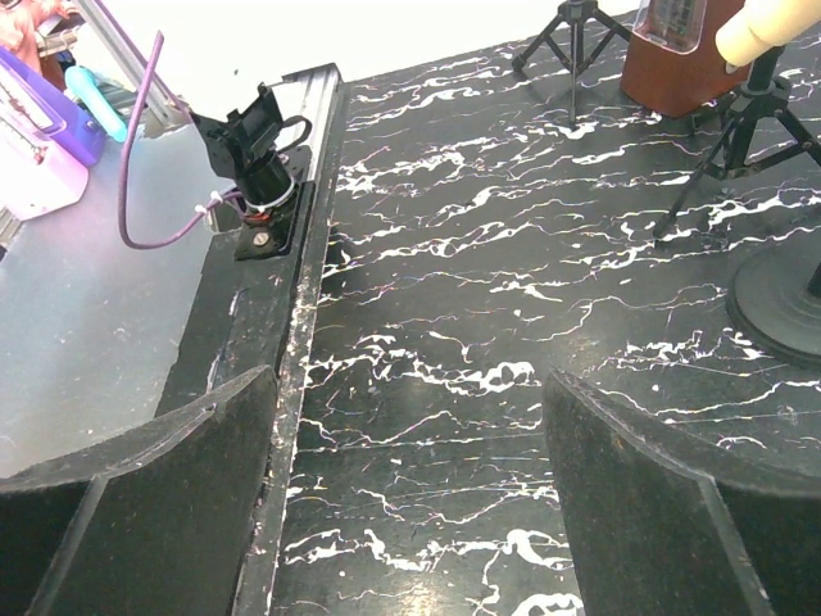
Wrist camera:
Query: left/right distance from the fingertips to the small tripod near (762,96)
In meters, please. Count right as positive.
Result: +0.269
Query: How big is the sideways gap from the hand to the stand near (774,298), and which way (meters)? Use signs: + is right.
Result: +0.270
Query: How far forward must the end effector still travel before its fingertips come level with the small tripod near (762,96) (meters)?
Result: 0.290
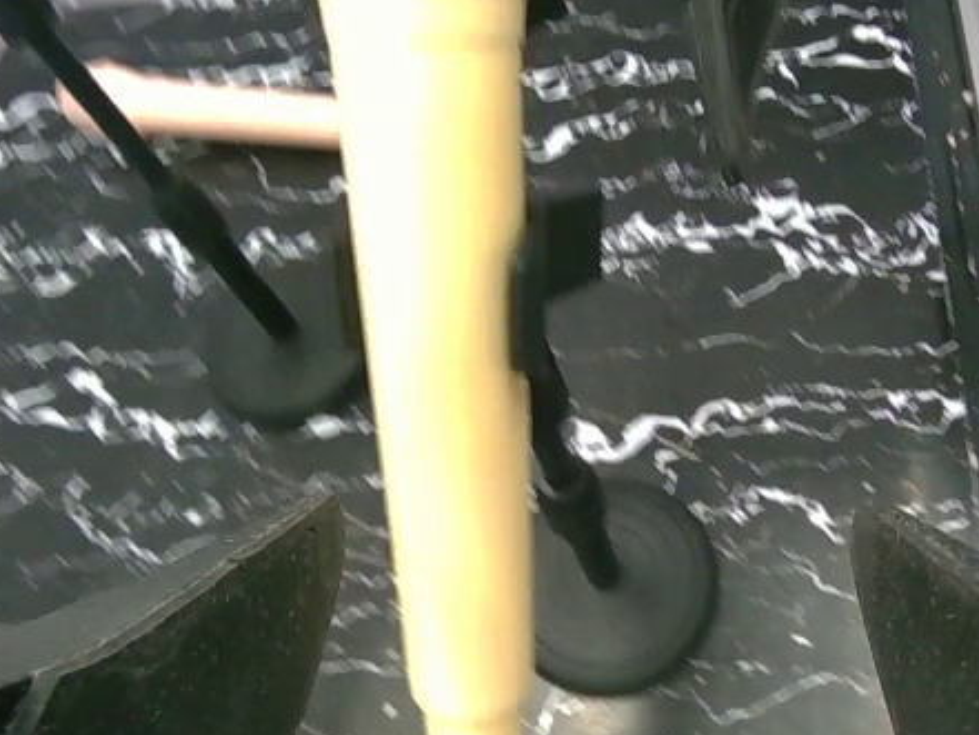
Query: left/right distance from the fingertips to the stand near (285,363)
In meters, please. Use signs: + is right.
Result: -0.185
Query: How far forward must the end effector still travel before its fingertips come level with the stand near (285,363) (meters)?
Result: 0.262
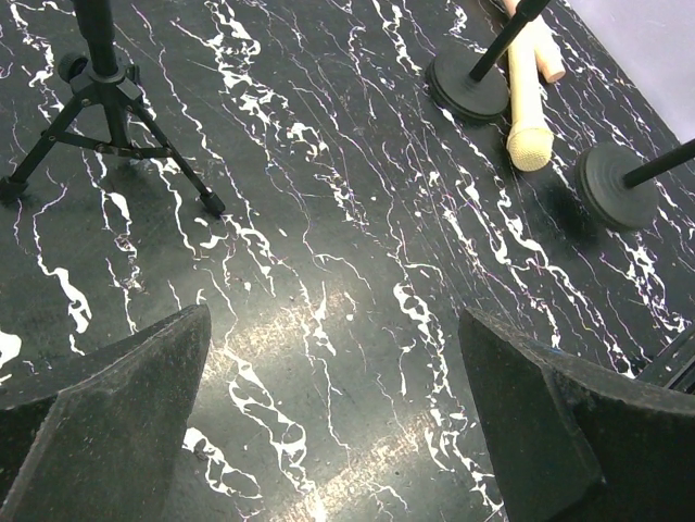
Query: left/right distance from the fingertips to the tripod stand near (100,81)
In meters, please. Count right as positive.
Result: -0.151
Query: How far forward must the end effector still travel before its fingertips come level with the tripod stand (meters)?
Result: 0.180
